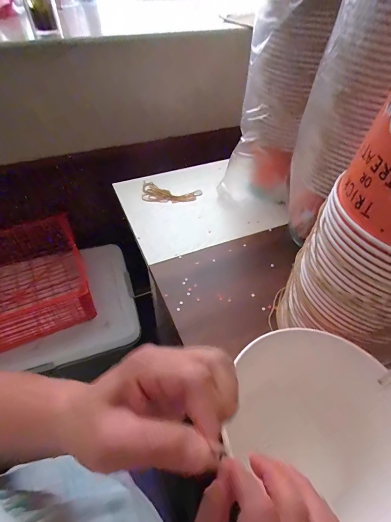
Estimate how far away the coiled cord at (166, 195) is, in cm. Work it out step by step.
Edge pixels: (142, 186), (200, 196)
Actual size ~ 13.6 cm
Apparent size = sqrt((200 - 142)**2 + (196 - 186)**2) = 59 px
Focal length ~ 290 px
Distance = focal length * actual size / apparent size = 290 * 13.6 / 59 = 66.8 cm
